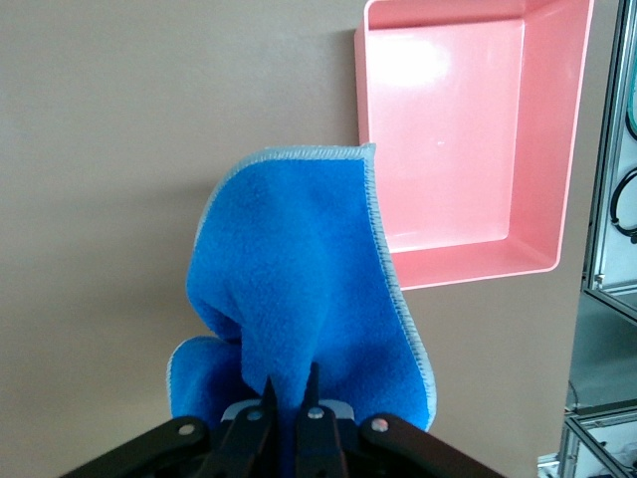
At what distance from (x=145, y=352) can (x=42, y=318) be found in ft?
0.492

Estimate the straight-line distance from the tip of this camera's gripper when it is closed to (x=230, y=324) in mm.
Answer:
38

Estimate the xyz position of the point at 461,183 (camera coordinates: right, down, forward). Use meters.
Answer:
(0.199, -0.081, 0.546)

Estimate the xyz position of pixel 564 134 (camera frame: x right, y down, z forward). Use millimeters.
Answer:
(297, -129, 464)

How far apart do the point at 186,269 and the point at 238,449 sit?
481 millimetres

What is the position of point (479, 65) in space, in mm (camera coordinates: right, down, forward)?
(206, -228, 497)

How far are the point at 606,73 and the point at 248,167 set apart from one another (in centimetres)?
58.0

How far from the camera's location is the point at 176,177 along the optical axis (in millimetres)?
504

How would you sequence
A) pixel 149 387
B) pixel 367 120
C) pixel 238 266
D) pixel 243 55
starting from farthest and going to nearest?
pixel 149 387
pixel 243 55
pixel 367 120
pixel 238 266

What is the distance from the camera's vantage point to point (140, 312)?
56.1 cm

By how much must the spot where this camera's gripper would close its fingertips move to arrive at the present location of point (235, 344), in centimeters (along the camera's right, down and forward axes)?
(-2.9, -1.2, 1.5)

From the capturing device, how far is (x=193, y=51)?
45.8 centimetres

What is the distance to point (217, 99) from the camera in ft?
1.568

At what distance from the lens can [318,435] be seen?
0.338 feet

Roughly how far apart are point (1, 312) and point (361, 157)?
2.014 feet

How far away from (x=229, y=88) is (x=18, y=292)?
0.408 metres

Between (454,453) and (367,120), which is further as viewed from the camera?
(367,120)

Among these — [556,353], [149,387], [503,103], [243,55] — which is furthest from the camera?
[556,353]

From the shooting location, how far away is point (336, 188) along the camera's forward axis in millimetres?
165

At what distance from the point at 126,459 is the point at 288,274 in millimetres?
78

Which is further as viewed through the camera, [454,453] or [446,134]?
[446,134]

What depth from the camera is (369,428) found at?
0.352 feet

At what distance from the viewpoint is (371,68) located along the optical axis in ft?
1.587

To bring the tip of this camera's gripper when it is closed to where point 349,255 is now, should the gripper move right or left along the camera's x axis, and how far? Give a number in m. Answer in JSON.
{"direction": "right", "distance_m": 0.023}

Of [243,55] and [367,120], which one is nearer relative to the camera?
[367,120]

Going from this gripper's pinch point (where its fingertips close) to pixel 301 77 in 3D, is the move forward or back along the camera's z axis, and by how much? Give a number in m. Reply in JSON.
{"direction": "forward", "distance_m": 0.315}

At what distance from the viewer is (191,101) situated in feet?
1.560
